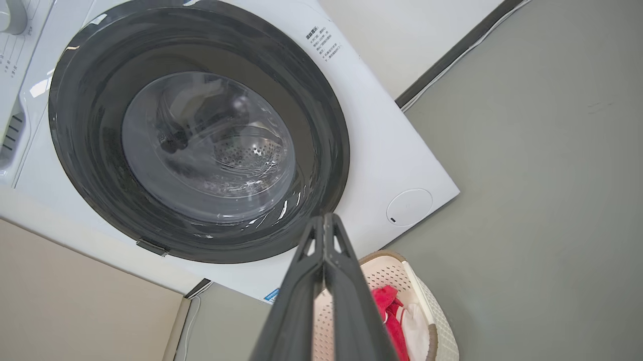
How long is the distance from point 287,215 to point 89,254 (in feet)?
5.037

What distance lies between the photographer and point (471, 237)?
0.552m

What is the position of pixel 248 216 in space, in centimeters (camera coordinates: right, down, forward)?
(-17.1, 3.7, 57.0)

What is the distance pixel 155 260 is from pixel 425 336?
1593 mm

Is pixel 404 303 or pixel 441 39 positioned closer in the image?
pixel 404 303

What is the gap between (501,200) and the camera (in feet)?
1.804

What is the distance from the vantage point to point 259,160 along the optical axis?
53.5cm

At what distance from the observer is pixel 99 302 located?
1332 mm

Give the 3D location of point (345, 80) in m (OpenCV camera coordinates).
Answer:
(0.040, -0.208, 0.425)

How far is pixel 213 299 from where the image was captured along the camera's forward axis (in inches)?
56.68

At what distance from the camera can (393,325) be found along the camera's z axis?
0.485 m

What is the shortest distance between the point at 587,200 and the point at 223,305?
1445mm

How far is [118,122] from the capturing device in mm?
413

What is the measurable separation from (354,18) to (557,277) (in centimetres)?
94.8

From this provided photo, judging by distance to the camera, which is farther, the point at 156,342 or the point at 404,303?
the point at 156,342

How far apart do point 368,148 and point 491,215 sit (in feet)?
1.046

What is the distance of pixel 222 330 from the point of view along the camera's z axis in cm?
115.9

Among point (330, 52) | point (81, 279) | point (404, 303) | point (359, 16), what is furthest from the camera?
point (81, 279)

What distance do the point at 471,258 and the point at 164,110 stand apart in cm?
67.6

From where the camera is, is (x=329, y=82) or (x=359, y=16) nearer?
(x=329, y=82)

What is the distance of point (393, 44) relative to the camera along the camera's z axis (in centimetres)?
93.8

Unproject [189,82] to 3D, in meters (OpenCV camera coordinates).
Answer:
(-0.224, -0.198, 0.410)

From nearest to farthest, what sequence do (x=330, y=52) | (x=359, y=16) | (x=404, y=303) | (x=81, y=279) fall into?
(x=330, y=52) → (x=404, y=303) → (x=359, y=16) → (x=81, y=279)
